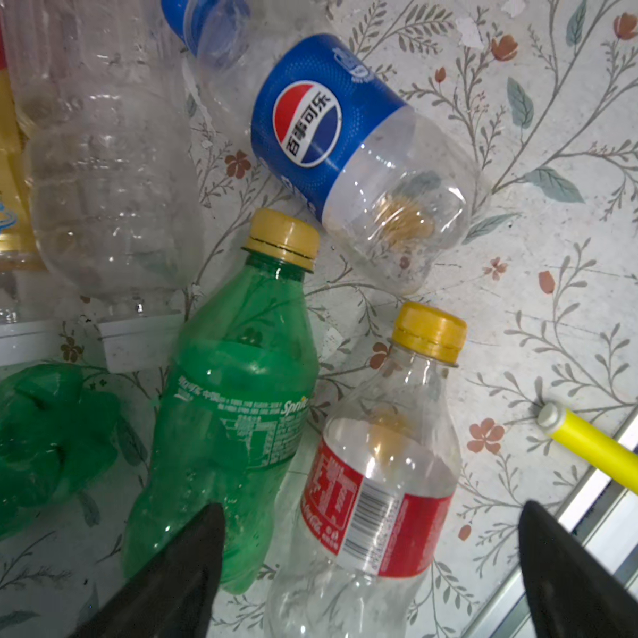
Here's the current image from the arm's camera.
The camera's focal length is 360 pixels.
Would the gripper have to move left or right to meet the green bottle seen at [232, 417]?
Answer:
left
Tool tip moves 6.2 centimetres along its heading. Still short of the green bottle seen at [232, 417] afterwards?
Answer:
nope
